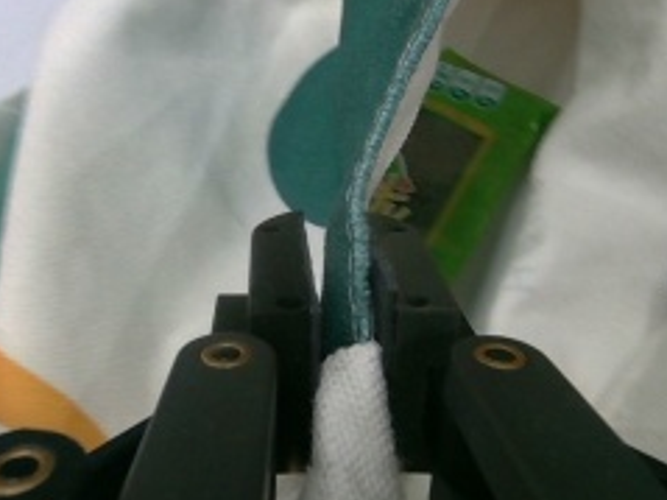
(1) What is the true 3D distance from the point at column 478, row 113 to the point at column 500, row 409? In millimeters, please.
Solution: 161 millimeters
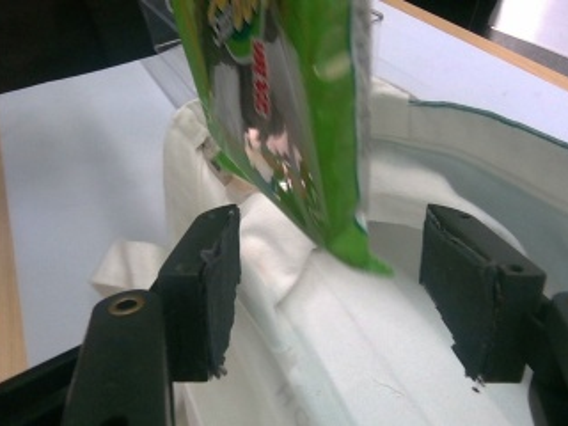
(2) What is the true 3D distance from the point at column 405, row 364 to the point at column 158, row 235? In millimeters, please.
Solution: 189 millimeters
